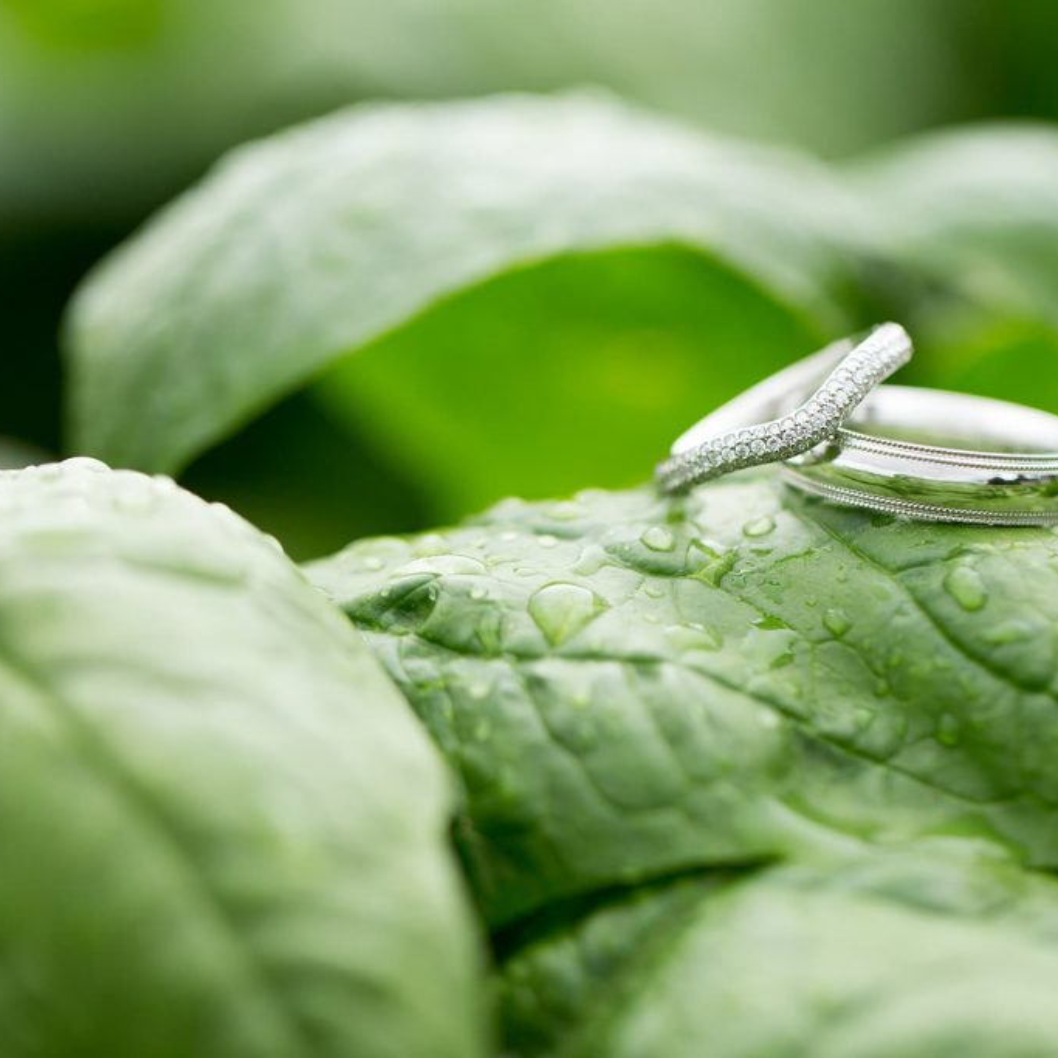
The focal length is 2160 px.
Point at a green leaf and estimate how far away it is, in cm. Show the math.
Location: (411, 250)
Edge pixels: (68, 338), (817, 168)
Apparent size = sqrt((817 - 68)**2 + (338 - 168)**2) = 768 px
True size ~ 6.0 cm
Distance from the camera = focal length * true size / apparent size = 2160 * 6.0 / 768 = 16.9 cm
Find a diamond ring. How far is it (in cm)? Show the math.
Location: (778, 425)
Edge pixels: (659, 482), (908, 336)
Apparent size = sqrt((908 - 659)**2 + (482 - 336)**2) = 289 px
True size ~ 2.1 cm
Distance from the camera = focal length * true size / apparent size = 2160 * 2.1 / 289 = 15.7 cm
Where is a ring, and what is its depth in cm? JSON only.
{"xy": [953, 459], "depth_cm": 15.0}
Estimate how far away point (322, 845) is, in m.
0.107
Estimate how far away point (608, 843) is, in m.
0.122
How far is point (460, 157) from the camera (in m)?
0.175
